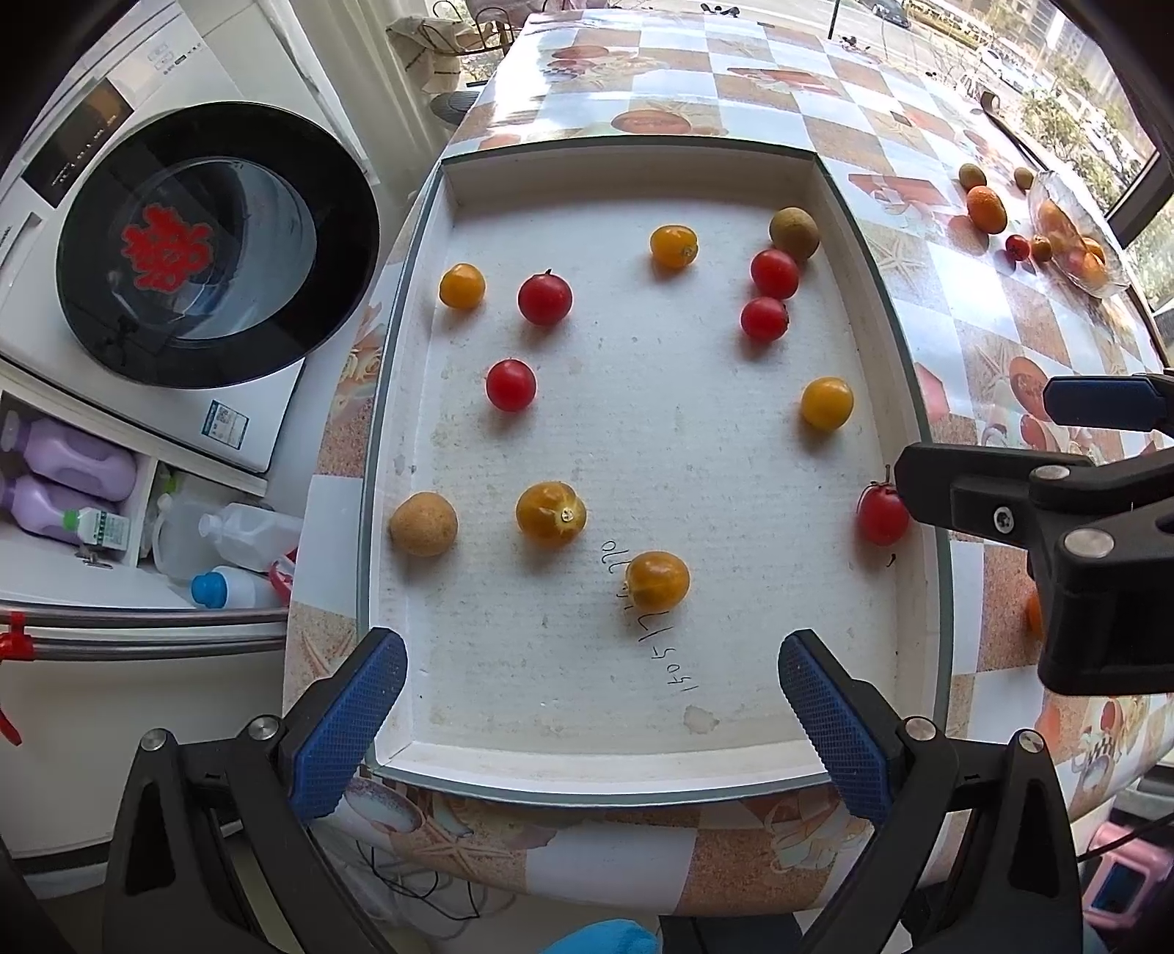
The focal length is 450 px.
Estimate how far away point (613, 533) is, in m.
0.167
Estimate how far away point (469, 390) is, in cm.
18.6
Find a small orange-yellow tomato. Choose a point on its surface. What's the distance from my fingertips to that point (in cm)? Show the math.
Where the fingertips would meet: at (590, 619), depth ≈ 13.1 cm
Small orange-yellow tomato: at (552, 514), depth ≈ 15.0 cm
Forward = object depth − fingertip depth = 15.0 − 13.1 = 1.9 cm
Right of the fingertips ≈ -1.3 cm
Down from the fingertips ≈ -3.1 cm
Straight-line distance = √(forward² + right² + down²) = √(1.9² + (-1.3)² + (-3.1)²) = 3.9 cm
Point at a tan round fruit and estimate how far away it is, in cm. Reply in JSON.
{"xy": [422, 528], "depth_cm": 15.3}
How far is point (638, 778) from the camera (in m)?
0.138
